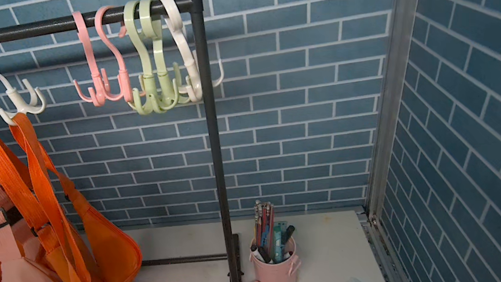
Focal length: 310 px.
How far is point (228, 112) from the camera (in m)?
0.750
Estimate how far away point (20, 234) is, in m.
0.524
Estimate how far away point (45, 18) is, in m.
0.644
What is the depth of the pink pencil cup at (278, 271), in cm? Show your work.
Physical span ≈ 9.6 cm
Edges: (259, 281), (300, 262)
Span in the image = √((300 - 259)² + (281 - 262)²) = 45 px
Distance = focal length × physical span / span in the image = 310 × 9.6 / 45 = 66.1 cm
